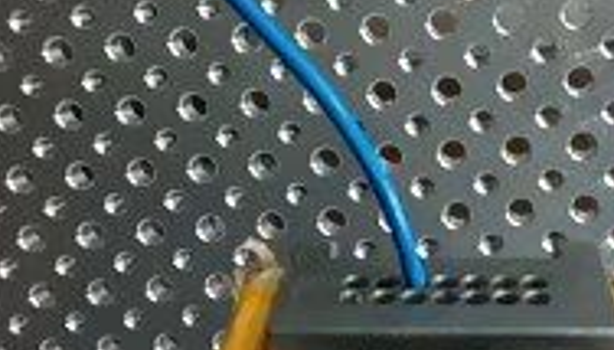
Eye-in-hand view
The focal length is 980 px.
**What's the depth to the point at column 566, row 99? Answer in mm. Reply in plain English.**
In camera coordinates, the point at column 566, row 99 has a depth of 287 mm.

**Checking: how far is the point at column 155, row 322 from my camera right now? Answer in mm. Reply in plain English.**
The distance between the lens and the point at column 155, row 322 is 335 mm.

**200 mm: is the point at column 99, row 93 farther than that from the camera? (Y/N)**
Y.

